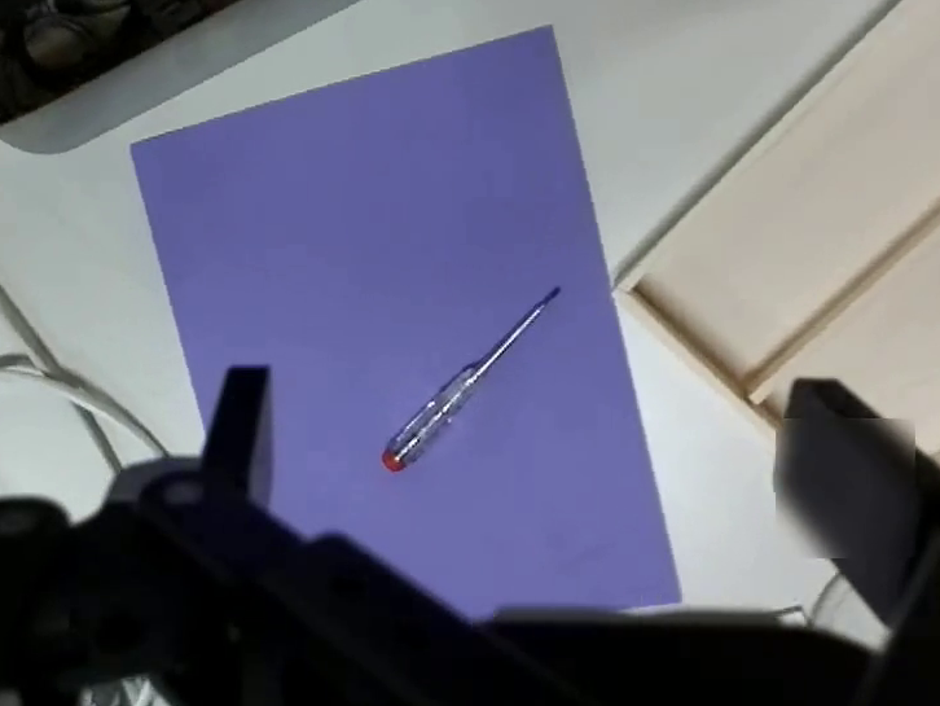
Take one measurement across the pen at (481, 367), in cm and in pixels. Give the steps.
True span ≈ 14.4 cm
Endpoints: (386, 467), (558, 288)
Apparent span = √((558 − 386)² + (467 − 288)²) = 248 px
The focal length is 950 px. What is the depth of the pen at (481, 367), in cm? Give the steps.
Depth = focal length × true span / apparent span = 950 × 14.4 / 248 = 55.2 cm
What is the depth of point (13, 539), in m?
0.104
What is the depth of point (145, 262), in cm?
58.8
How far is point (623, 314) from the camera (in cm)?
51.6
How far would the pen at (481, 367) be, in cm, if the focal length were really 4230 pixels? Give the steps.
Depth = focal length × true span / apparent span = 4230 × 14.4 / 248 = 245.6 cm
